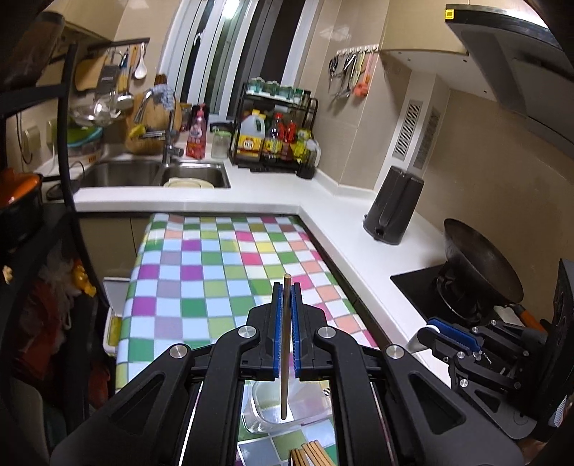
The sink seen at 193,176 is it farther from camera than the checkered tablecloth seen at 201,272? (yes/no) Yes.
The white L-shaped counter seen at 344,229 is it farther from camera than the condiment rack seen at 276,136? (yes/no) No.
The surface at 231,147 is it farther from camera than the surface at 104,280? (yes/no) Yes.
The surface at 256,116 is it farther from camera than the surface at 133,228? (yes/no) Yes.
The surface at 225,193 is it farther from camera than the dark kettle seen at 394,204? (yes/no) Yes.
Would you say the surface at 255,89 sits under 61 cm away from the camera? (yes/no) No.
